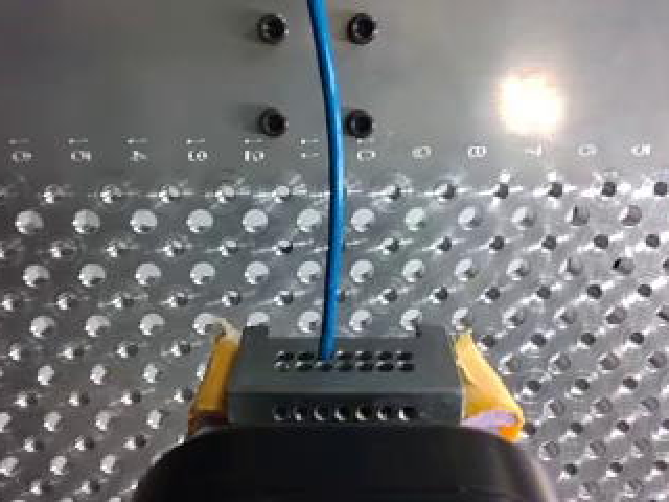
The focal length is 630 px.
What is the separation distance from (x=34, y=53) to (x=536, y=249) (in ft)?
0.621

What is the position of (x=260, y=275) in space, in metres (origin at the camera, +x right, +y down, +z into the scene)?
(-0.028, 0.009, 0.236)

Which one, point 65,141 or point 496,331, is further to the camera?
point 496,331

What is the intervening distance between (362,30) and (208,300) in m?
0.111

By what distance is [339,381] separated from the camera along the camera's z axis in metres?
0.105

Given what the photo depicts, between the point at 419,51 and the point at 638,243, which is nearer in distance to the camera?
the point at 419,51

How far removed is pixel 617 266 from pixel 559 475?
94 millimetres

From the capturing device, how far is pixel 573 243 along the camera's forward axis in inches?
9.43

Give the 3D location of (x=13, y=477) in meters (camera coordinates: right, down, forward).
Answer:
(-0.130, 0.092, 0.253)

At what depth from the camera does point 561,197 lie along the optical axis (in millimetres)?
234

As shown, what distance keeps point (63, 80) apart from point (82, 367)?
0.106 metres

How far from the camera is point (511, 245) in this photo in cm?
23.8

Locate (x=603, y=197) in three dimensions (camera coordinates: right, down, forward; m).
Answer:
(0.100, -0.020, 0.235)

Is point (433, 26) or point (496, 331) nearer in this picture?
point (433, 26)

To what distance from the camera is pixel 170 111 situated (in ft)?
0.715

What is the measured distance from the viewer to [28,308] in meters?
0.234

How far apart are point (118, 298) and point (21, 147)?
6.2 centimetres

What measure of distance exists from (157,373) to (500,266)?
0.139 metres

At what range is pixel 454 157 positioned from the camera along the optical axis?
0.228 meters

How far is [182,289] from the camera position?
23.5 cm

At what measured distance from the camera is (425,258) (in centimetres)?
23.8
